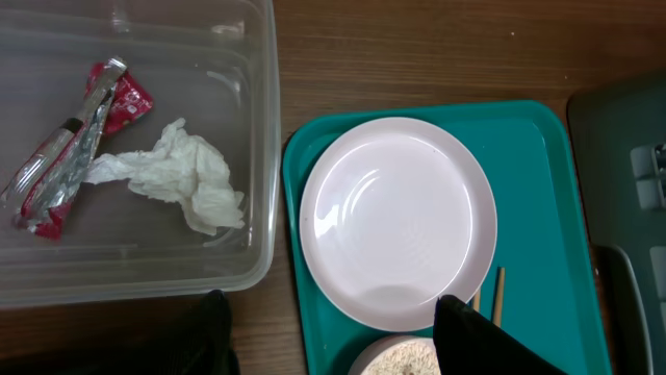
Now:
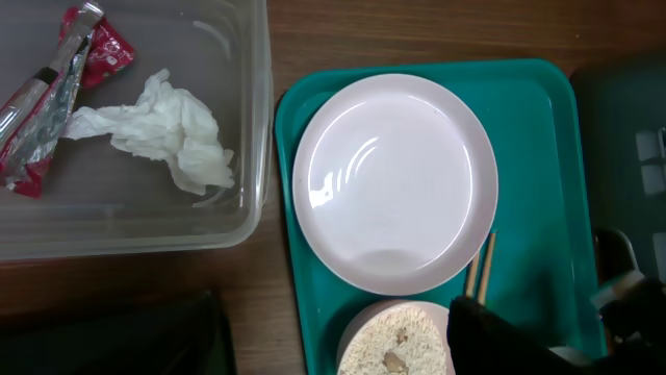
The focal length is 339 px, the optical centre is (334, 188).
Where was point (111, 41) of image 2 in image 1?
[132, 91]
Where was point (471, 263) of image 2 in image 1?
[474, 298]
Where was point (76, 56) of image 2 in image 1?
[100, 107]
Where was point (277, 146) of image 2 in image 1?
[284, 186]
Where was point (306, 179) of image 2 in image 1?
[312, 218]
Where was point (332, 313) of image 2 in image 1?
[338, 349]
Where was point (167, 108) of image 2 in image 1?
[182, 154]
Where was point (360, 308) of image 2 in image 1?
[365, 345]
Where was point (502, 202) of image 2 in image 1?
[502, 237]
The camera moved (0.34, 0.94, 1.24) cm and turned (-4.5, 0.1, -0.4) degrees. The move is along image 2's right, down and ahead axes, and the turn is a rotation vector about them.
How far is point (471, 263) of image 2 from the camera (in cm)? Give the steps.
Match in image 1: (474, 298)
Lens distortion: small
Corrected for the turn = (474, 298) rotated by (4.5, -0.1, 0.4) degrees = (470, 270)
Disparity in y = 270 − 263 = 7 px, too small to triangulate
Depth ≈ 32.1 cm
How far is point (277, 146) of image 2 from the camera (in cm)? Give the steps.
Match in image 1: (284, 186)
Lens distortion: small
Corrected for the turn = (284, 186) rotated by (4.5, -0.1, 0.4) degrees = (283, 159)
Disparity in y = 159 − 146 = 13 px
Pixels from centre = 159 − 188 = -29 px
Depth = (focal length × move down − pixels from centre × move ahead) / disparity = (339 × 0.94 − (-29) × 1.24) / 13 = (318.66 − (-35.96)) / 13 = 354.62 / 13 = 27.3 cm
